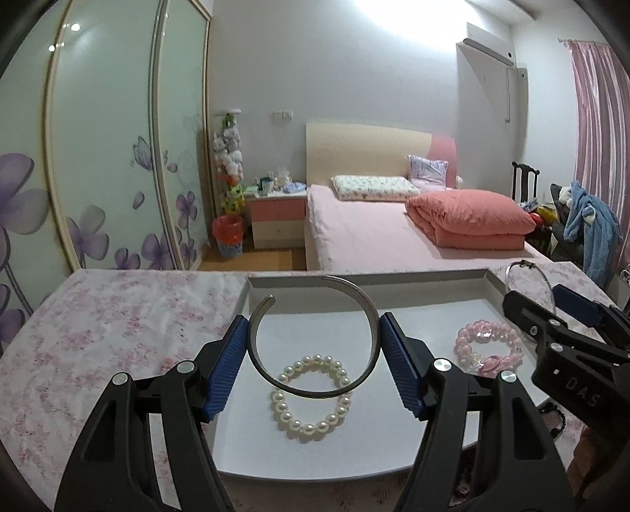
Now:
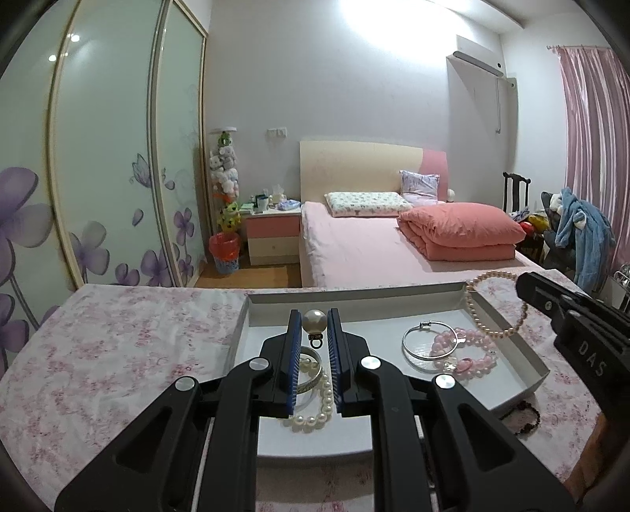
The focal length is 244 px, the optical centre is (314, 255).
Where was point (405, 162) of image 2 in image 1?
[413, 147]
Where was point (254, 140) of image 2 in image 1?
[259, 122]
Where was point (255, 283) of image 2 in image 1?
[258, 266]
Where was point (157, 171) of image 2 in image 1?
[159, 154]
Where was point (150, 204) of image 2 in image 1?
[152, 187]
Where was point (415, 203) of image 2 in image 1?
[423, 189]
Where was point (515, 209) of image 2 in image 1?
[523, 199]
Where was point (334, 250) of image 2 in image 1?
[341, 233]
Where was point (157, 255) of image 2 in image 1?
[159, 239]
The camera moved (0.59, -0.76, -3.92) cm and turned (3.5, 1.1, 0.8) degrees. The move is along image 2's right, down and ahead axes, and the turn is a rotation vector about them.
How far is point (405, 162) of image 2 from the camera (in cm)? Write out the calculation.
Same point in image 1: (413, 147)
Lens distortion: too large to triangulate
Depth: about 206.3 cm
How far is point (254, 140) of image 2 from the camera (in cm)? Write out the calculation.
Same point in image 1: (259, 122)
Lens distortion: too large to triangulate
Depth: about 194.7 cm
